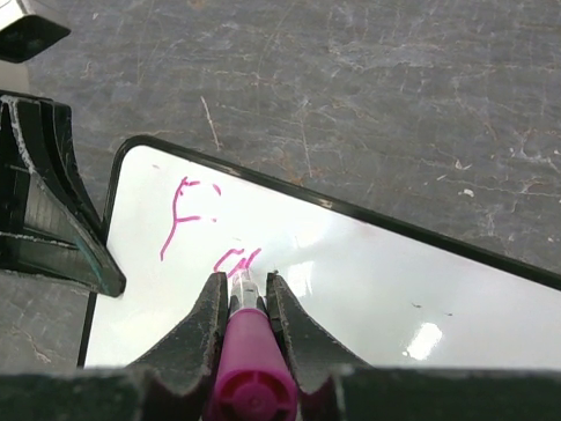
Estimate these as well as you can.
What distance separates the spot at (155, 67) from the camera? Report lengths in centimeters. No need to be exact. Write numbers in words.
forty-seven centimetres
Estimate depth: the spot at (486, 245). Report lengths in centimeters. No need to be exact. Write numbers in words.
thirty-three centimetres
Find the difference in distance from the camera, the spot at (399, 100) versus the spot at (257, 416). Report lengths in centimeters. No need to be exact. Write numbers in words.
thirty-three centimetres
Distance of the spot at (452, 334) from the lens? Report lengths in centimeters. No need to be exact. Write numbers in words.
nineteen centimetres
Tell me how far it is between the spot at (399, 100) and the spot at (257, 416). Report lengths in centimeters. No need to be exact. Write numbers in words.
thirty-seven centimetres
